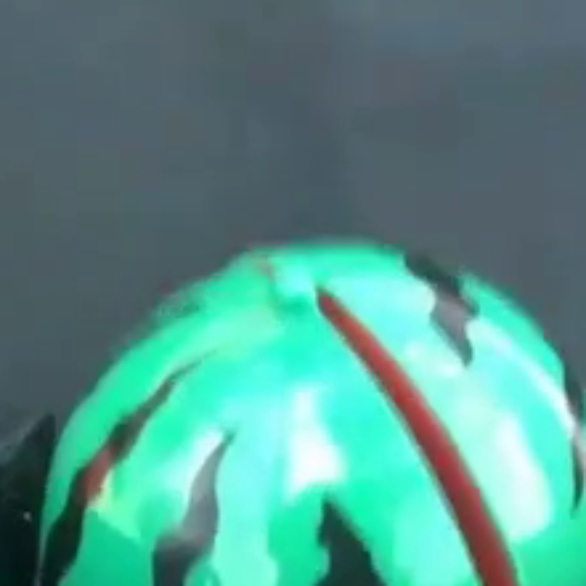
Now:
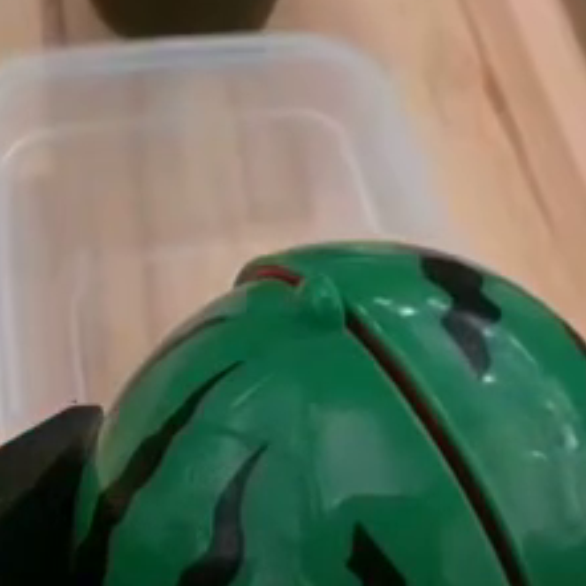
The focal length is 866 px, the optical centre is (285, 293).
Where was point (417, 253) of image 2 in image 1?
moved
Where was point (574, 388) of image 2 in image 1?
on the gripper
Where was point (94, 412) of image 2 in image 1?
on the gripper
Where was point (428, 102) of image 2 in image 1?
out of view
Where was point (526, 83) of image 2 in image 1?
out of view
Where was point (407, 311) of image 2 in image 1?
moved
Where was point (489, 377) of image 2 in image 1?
moved
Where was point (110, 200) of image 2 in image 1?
out of view
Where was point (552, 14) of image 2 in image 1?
out of view
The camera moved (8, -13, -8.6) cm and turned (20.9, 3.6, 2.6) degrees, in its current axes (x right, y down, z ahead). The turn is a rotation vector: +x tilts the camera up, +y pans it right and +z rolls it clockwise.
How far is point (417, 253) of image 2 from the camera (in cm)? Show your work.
In image 1: it moved, so can't triangulate
Depth by eye ≈ 8.6 cm
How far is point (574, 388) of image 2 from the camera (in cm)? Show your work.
In image 1: it moves with the camera, so can't triangulate
Depth by eye ≈ 7.7 cm
